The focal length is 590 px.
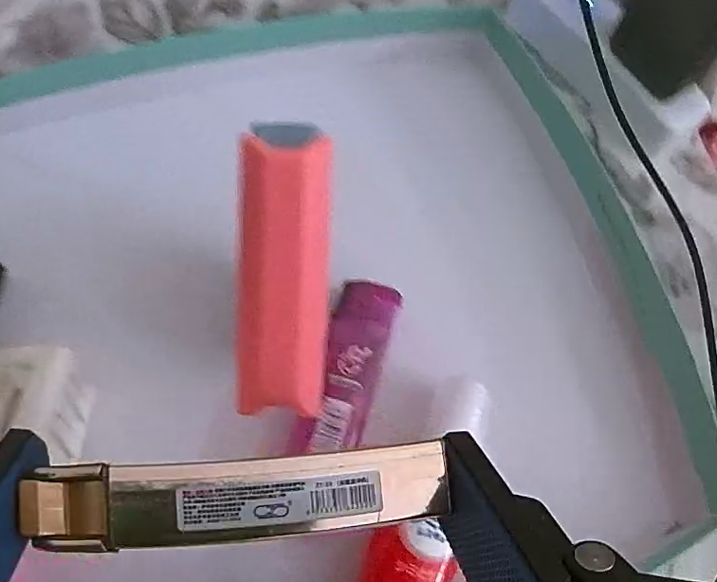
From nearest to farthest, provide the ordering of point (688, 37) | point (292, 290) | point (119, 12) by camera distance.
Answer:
point (292, 290) → point (688, 37) → point (119, 12)

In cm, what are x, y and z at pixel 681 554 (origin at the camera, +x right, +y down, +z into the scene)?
(10.5, 7.9, 14.9)

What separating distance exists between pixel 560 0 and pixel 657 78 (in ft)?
0.222

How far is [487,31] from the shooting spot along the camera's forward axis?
251 millimetres

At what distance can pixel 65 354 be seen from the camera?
0.149m

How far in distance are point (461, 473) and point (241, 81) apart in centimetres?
19.3

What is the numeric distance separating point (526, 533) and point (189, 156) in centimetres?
18.7

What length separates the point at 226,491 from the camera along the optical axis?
97 millimetres

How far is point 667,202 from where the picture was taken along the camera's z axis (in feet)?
0.738

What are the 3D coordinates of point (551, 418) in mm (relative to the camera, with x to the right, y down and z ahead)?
(68, 43, 192)

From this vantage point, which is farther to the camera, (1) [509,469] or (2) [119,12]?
(2) [119,12]

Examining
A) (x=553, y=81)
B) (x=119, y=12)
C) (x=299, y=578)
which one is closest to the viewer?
(x=299, y=578)

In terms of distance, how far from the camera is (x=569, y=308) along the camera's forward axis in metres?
0.211

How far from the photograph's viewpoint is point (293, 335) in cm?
13.3

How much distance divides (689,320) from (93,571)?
9.47 inches

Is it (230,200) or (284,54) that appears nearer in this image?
(230,200)

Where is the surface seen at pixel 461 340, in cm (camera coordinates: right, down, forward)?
(3.6, 1.7, 20.0)

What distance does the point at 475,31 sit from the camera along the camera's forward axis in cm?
25.1

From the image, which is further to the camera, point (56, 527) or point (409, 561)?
point (409, 561)

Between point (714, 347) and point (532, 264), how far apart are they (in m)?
0.086

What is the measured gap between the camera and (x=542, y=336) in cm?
20.5

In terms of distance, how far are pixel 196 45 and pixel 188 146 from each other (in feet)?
0.141

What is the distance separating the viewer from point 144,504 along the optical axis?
9.2cm
